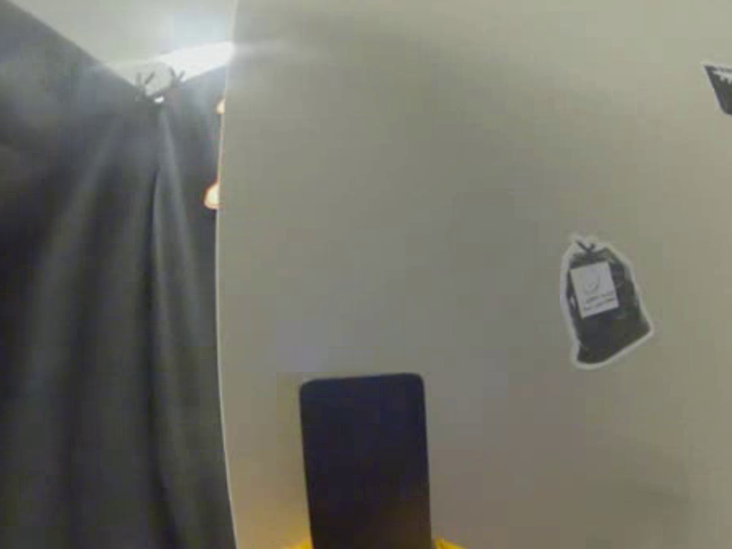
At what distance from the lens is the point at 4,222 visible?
823 mm

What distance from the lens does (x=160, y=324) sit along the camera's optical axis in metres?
1.027

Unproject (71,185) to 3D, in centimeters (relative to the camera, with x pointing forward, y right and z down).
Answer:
(96.1, -60.7, -22.4)

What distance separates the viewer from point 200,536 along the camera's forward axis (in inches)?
35.22

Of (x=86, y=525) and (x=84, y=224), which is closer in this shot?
(x=86, y=525)

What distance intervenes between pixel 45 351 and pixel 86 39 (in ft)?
3.289

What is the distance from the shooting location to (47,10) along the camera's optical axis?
1080 millimetres

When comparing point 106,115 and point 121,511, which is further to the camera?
point 106,115

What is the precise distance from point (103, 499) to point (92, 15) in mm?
1399

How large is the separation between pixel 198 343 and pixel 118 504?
15.80 inches

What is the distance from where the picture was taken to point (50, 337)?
2.792 feet

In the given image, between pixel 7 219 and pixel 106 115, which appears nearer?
pixel 7 219

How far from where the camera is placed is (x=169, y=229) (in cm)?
107.7

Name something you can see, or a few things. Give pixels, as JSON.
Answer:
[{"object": "pale cabinet door", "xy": [509, 260]}]

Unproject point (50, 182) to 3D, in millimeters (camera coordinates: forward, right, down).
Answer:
(921, -637, -229)

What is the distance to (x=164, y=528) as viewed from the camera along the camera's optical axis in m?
0.893

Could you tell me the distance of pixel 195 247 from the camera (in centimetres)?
104.9

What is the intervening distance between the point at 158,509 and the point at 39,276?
574 mm
